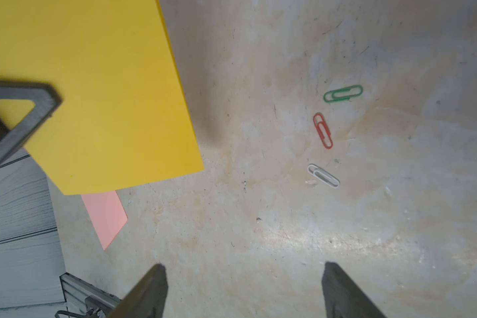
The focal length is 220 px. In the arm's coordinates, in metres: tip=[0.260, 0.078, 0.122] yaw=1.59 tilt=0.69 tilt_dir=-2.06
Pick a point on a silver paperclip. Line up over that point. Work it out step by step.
Silver paperclip: at (323, 175)
Where the gripper would land: (325, 190)
Gap right in the picture ≈ -0.002 m
Gap up in the picture ≈ 0.011 m
Picture right, in the arm's axes = (cos(yaw), sin(yaw)) = (cos(1.59), sin(1.59)) = (-0.019, 1.000)
Picture up, in the arm's axes = (-sin(yaw), cos(yaw)) = (-1.000, -0.019)
Move = gap right × picture right + gap up × picture up = -0.002 × (-0.019, 1.000) + 0.011 × (-1.000, -0.019) = (-0.011, -0.002) m
Target = tip + move = (0.260, 0.078) + (-0.011, -0.002) = (0.249, 0.076) m
Distance to move = √((-0.011)² + (-0.002)²) = 0.011 m
Lined up already (within 0.02 m)? 0.011 < 0.02, so yes
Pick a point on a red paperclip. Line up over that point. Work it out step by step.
Red paperclip: at (323, 131)
Where the gripper would land: (325, 190)
Gap right in the picture ≈ -0.004 m
Gap up in the picture ≈ 0.045 m
Picture right, in the arm's axes = (cos(yaw), sin(yaw)) = (cos(1.59), sin(1.59)) = (-0.019, 1.000)
Picture up, in the arm's axes = (-sin(yaw), cos(yaw)) = (-1.000, -0.019)
Move = gap right × picture right + gap up × picture up = -0.004 × (-0.019, 1.000) + 0.045 × (-1.000, -0.019) = (-0.045, -0.005) m
Target = tip + move = (0.260, 0.078) + (-0.045, -0.005) = (0.215, 0.073) m
Distance to move = √((-0.045)² + (-0.005)²) = 0.045 m
Lined up already (within 0.02 m)? 0.045 ≥ 0.02, so no
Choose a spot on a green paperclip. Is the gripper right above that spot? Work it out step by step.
Green paperclip: at (343, 93)
Where the gripper would land: (325, 190)
Gap right in the picture ≈ 0.009 m
Gap up in the picture ≈ 0.073 m
Picture right, in the arm's axes = (cos(yaw), sin(yaw)) = (cos(1.59), sin(1.59)) = (-0.019, 1.000)
Picture up, in the arm's axes = (-sin(yaw), cos(yaw)) = (-1.000, -0.019)
Move = gap right × picture right + gap up × picture up = 0.009 × (-0.019, 1.000) + 0.073 × (-1.000, -0.019) = (-0.073, 0.008) m
Target = tip + move = (0.260, 0.078) + (-0.073, 0.008) = (0.187, 0.086) m
Distance to move = √((-0.073)² + 0.008²) = 0.073 m
Lined up (within 0.02 m)? 0.073 ≥ 0.02, so no
